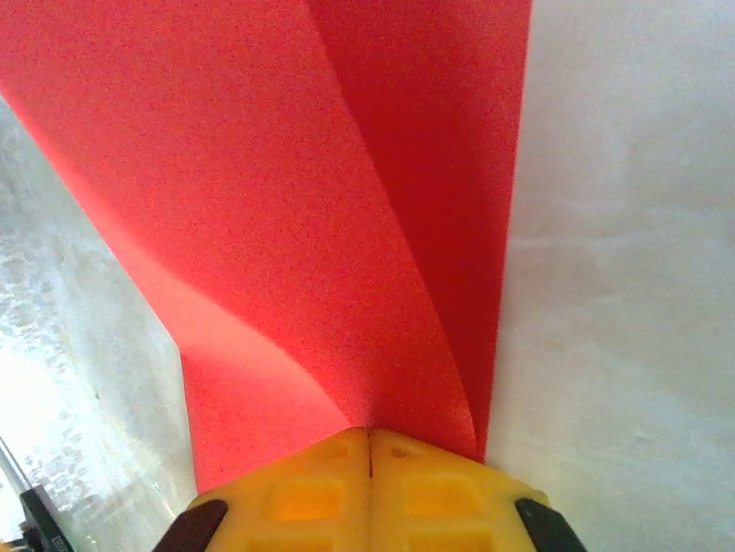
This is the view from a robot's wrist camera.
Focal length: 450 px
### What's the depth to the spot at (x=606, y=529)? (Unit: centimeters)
approx. 6.5 centimeters

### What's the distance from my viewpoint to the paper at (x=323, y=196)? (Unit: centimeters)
approx. 8.1 centimeters

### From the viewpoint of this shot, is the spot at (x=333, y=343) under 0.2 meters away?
yes

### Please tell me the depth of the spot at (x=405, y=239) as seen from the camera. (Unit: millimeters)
approx. 73 millimeters

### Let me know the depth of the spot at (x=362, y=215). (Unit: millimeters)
approx. 77 millimeters

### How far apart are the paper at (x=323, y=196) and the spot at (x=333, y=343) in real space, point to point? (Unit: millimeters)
approx. 29 millimeters

